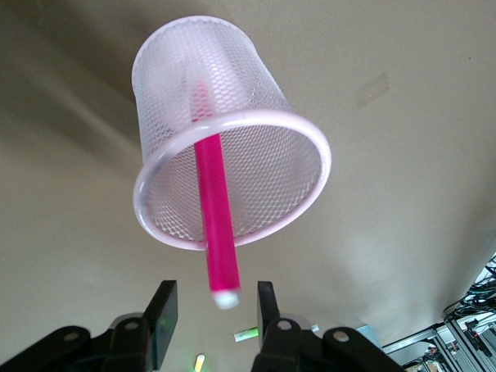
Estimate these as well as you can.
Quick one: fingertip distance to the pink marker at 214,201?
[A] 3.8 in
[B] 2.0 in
B
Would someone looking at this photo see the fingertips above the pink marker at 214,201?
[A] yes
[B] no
B
